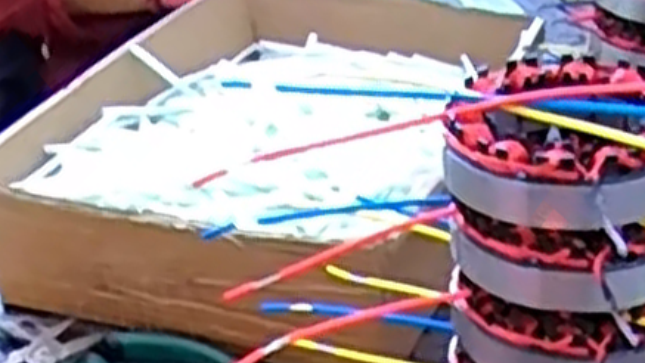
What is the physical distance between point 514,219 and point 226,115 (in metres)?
0.347

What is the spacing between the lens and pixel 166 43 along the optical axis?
0.748m

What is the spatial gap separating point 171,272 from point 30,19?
0.517 meters

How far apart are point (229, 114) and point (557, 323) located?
339 mm

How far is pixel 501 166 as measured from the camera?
0.344 metres

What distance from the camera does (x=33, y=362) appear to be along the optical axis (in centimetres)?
54.7

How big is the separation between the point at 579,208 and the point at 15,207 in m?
0.344

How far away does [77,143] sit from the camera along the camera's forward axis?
2.059ft

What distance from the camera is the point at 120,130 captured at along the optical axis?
64.2 centimetres

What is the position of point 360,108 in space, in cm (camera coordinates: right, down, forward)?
(2.5, -4.8, 70.7)

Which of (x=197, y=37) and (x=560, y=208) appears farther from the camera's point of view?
(x=197, y=37)

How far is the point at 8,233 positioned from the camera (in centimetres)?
60.0

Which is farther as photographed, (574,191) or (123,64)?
(123,64)

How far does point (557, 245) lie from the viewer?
1.151ft

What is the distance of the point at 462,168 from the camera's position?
1.173ft

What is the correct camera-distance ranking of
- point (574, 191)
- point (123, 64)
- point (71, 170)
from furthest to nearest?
point (123, 64) > point (71, 170) > point (574, 191)

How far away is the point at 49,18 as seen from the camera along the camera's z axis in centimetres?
98.9

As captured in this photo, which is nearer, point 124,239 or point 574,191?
point 574,191

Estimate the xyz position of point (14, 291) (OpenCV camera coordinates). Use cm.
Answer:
(-17.3, 6.2, 62.8)

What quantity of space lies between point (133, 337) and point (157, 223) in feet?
0.238

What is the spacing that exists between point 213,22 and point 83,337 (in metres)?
0.289

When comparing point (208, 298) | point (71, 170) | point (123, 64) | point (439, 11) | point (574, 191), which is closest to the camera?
point (574, 191)

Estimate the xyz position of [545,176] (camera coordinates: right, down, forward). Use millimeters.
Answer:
(69, -2, 335)
